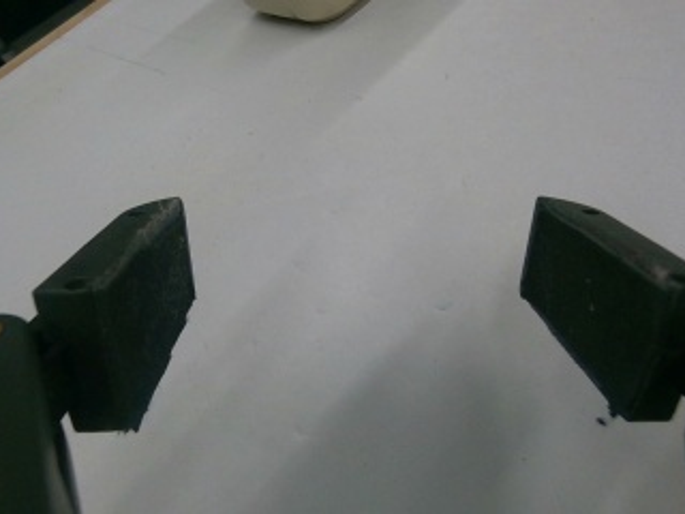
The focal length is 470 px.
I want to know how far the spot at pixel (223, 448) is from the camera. Roughly 4.9 in.
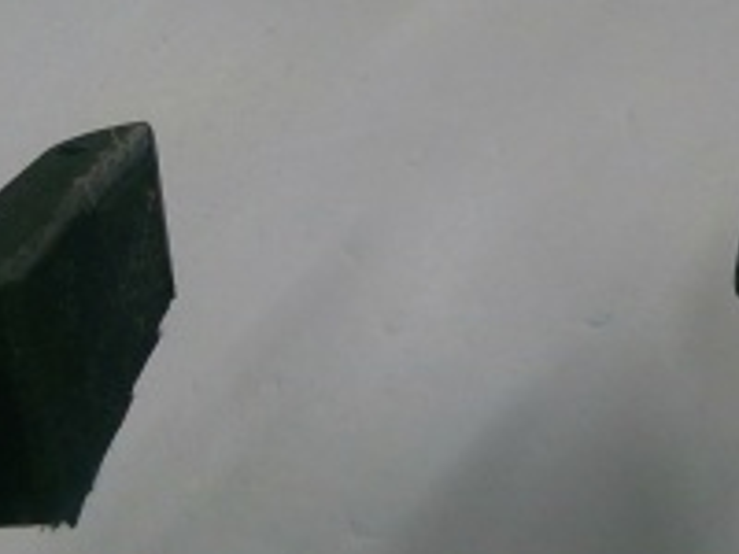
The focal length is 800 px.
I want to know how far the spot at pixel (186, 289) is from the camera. Roughly 6.6 in.
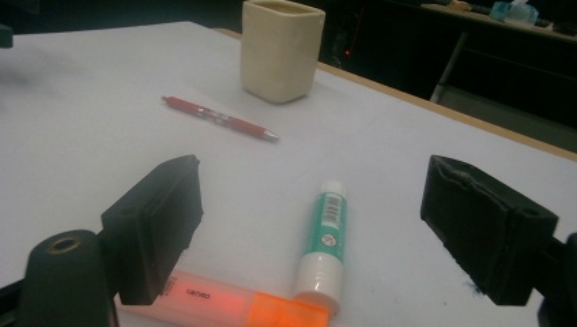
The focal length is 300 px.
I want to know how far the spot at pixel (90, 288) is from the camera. Roughly 1.9 in.
